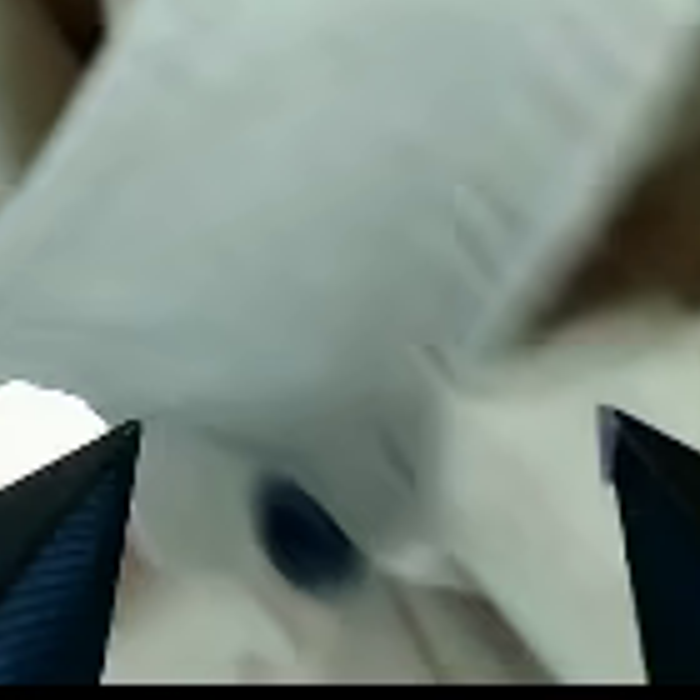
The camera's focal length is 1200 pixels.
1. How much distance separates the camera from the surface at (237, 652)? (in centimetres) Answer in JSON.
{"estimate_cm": 30.8}
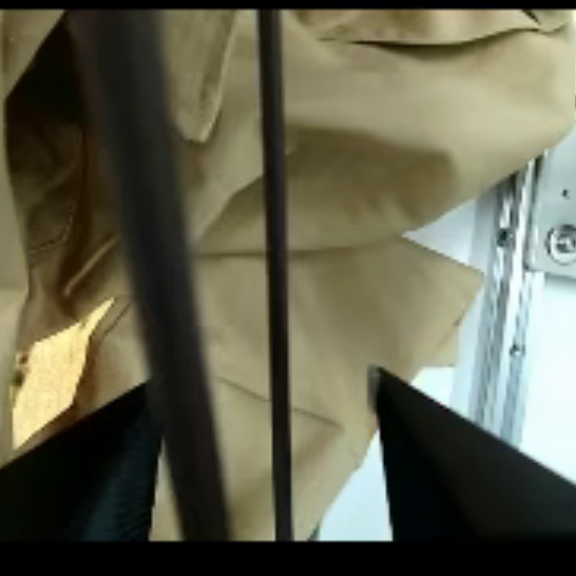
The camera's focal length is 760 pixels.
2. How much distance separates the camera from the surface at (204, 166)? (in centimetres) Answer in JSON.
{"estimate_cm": 27.2}
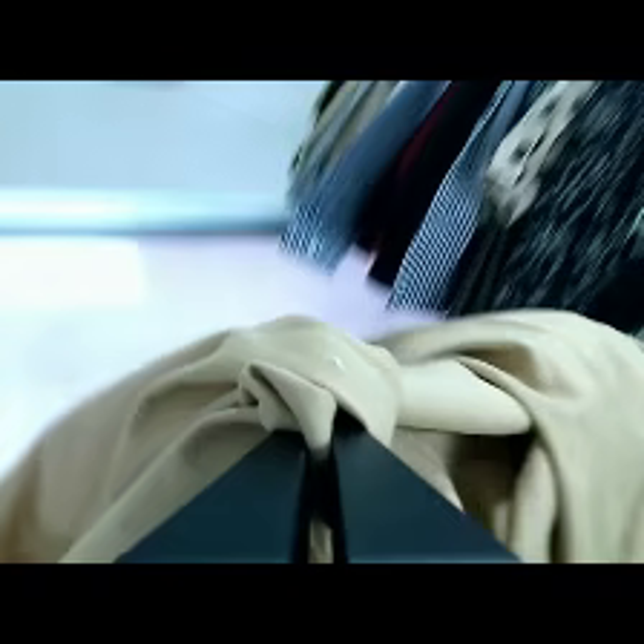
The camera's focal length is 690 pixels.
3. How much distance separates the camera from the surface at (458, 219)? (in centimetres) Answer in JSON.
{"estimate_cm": 104.0}
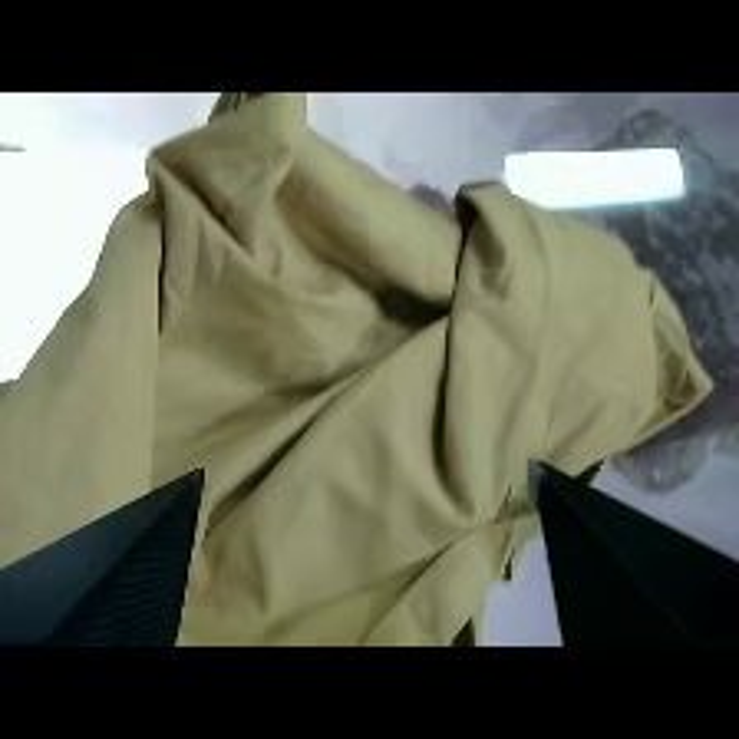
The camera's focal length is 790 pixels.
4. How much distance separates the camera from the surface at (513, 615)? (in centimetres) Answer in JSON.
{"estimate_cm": 51.6}
